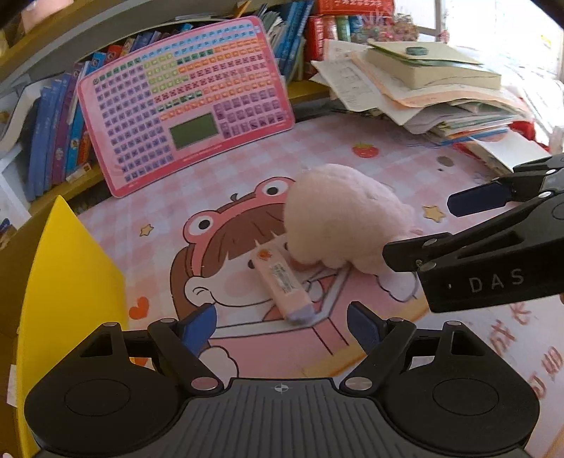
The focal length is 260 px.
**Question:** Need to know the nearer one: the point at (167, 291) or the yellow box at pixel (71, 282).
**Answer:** The yellow box at pixel (71, 282)

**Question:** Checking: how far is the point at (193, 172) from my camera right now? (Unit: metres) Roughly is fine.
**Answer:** Around 0.36 m

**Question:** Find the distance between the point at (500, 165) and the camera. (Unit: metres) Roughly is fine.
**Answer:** Around 0.24 m

